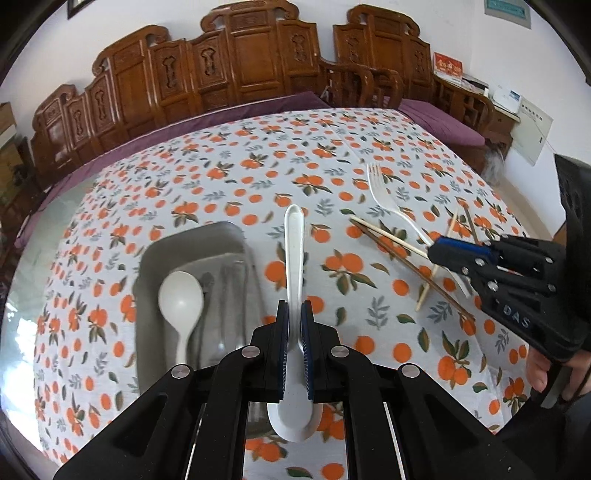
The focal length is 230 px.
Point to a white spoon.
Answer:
(294,259)

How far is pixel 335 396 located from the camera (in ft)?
0.217

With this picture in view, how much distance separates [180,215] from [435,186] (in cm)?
44.8

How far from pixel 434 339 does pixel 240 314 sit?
212 millimetres

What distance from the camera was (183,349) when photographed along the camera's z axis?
187mm

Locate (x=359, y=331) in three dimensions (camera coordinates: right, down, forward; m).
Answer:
(0.065, 0.081, 0.213)

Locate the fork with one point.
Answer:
[381, 188]

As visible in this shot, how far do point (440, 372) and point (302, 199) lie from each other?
0.291 metres

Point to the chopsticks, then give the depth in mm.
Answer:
[407, 245], 269 mm

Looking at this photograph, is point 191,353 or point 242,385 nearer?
point 242,385

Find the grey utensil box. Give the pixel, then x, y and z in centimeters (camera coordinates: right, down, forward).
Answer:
(236, 236), at (-6.4, -1.6, 24.4)

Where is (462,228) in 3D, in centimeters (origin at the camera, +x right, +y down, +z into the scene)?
(26.6, -3.7, 28.9)

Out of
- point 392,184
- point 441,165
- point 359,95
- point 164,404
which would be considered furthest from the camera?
point 359,95

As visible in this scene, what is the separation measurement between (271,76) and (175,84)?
0.532 metres

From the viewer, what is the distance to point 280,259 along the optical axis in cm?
27.0

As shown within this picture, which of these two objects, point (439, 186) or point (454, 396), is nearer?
point (454, 396)

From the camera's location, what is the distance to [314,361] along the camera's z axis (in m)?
0.078

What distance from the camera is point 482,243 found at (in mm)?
270

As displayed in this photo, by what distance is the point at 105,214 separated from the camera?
35.6cm

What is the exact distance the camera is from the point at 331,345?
8.7 centimetres

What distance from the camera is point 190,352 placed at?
0.196 meters
